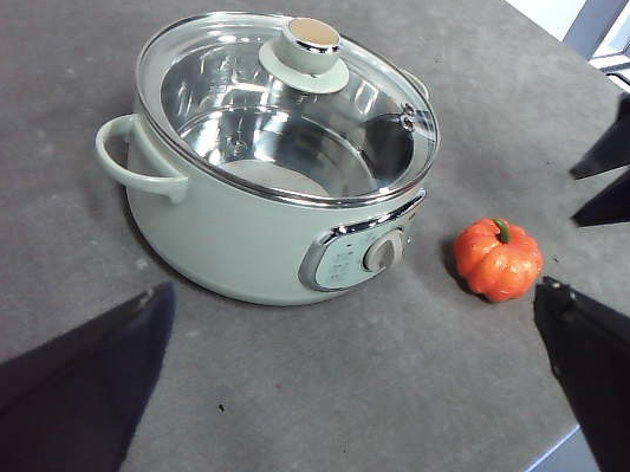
Input: What lateral offset do the fingertips have to make up to be aligned with the pot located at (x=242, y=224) in millimetres?
Output: left 77
Input: Should the end effector go left or right so it's aligned with the pumpkin?
Output: right
Input: From the fingertips, how far forward (along the gripper axis) is the pumpkin in millimetres?
Output: 326
Input: How much farther forward along the gripper's pointing direction is the pot than the fingertips in millimetres?
Output: 216
